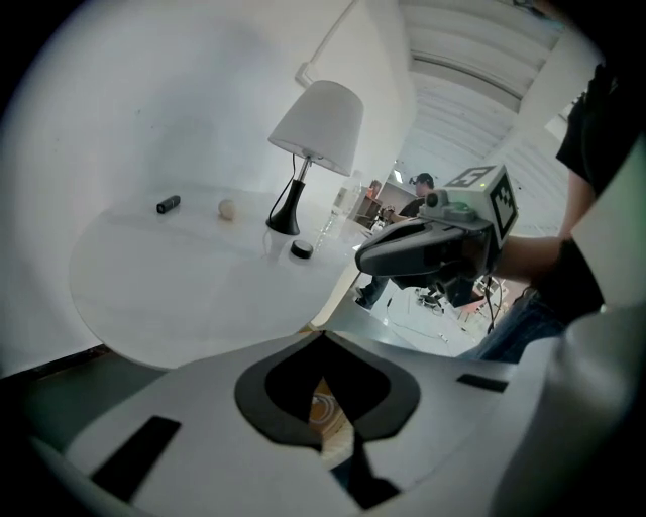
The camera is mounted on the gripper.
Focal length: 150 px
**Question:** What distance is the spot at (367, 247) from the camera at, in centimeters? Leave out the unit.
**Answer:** 14.5

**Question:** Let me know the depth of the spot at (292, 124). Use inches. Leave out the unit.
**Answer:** 9.5

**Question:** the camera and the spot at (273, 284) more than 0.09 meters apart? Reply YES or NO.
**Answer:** YES.

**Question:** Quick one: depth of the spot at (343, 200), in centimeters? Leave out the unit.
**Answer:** 44.6

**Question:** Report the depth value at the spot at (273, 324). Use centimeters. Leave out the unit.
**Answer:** 16.7

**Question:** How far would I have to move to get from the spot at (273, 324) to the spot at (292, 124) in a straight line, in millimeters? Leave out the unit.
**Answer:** 351

